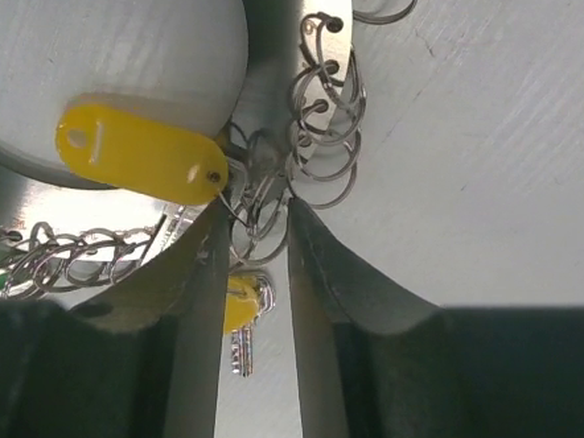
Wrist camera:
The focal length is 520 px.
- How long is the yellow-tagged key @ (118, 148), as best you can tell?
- About 1.9 inches
